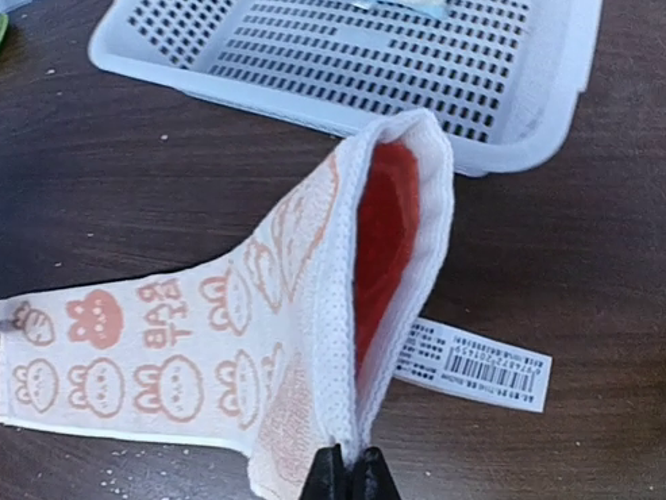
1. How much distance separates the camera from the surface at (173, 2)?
342 millimetres.
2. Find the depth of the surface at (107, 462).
317 millimetres.
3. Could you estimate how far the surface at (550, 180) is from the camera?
296 millimetres.
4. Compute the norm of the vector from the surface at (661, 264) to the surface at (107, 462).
445 millimetres.
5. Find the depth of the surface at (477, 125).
313 millimetres.
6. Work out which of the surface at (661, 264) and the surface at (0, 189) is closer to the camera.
The surface at (661, 264).
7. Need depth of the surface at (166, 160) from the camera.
380 millimetres.
